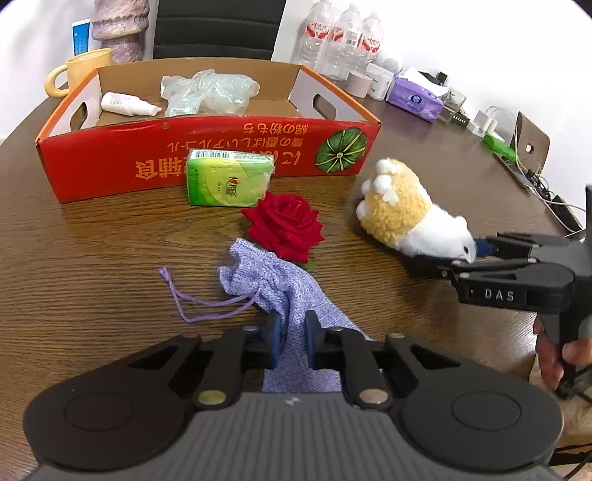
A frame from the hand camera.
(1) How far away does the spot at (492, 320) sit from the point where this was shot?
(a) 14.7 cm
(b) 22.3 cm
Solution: (b) 22.3 cm
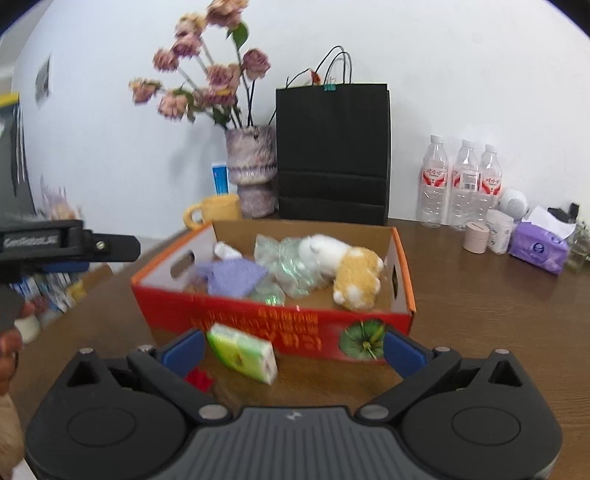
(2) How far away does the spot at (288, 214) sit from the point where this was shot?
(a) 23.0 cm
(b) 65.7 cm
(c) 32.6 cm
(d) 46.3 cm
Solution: (b) 65.7 cm
